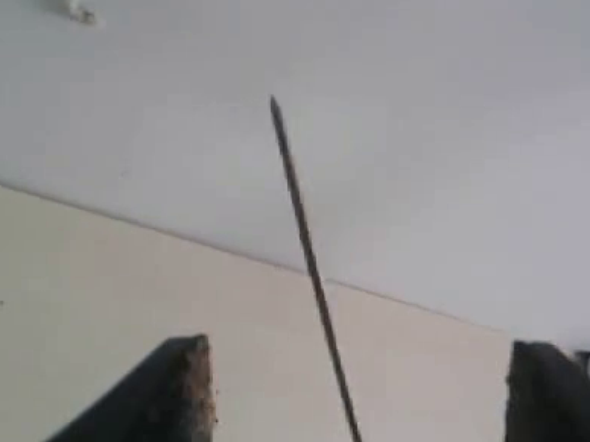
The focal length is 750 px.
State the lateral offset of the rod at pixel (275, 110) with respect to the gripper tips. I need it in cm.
Left by 4.2 centimetres.
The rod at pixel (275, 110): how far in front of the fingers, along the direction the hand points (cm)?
Approx. 25.3 centimetres.
